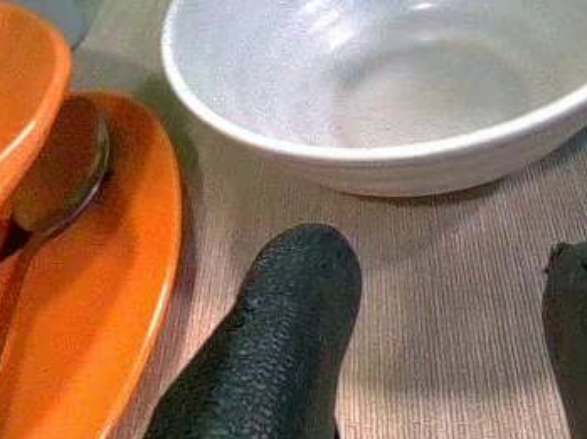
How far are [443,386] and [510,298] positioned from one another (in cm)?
3.3

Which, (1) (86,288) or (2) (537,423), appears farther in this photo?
(1) (86,288)

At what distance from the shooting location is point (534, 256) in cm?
19.8

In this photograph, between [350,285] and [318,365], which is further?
[350,285]

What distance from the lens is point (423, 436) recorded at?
0.173 metres

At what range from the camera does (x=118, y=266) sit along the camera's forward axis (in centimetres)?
22.6

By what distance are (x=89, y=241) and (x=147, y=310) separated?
1.75 inches

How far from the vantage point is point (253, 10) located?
254mm

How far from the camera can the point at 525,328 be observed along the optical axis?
0.184m

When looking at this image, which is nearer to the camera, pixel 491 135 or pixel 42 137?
pixel 491 135

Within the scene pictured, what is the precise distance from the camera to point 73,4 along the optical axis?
1.160 ft

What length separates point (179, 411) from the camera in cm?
6.6

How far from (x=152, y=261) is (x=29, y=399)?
50 mm

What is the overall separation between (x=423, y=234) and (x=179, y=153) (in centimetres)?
10.8

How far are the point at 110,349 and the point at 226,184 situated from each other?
0.077 meters

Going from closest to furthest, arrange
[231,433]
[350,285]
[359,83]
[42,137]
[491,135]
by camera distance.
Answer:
[231,433]
[350,285]
[491,135]
[42,137]
[359,83]

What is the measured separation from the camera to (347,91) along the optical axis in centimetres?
26.1

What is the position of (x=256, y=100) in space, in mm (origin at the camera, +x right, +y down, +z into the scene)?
(-12, -42, 241)

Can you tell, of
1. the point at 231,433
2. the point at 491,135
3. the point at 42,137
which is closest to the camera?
the point at 231,433

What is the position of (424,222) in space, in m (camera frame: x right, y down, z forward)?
(0.043, 0.001, 0.219)

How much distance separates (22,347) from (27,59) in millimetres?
98

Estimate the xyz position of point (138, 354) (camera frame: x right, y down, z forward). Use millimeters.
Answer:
(-42, 37, 198)

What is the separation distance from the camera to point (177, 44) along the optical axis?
0.711 ft
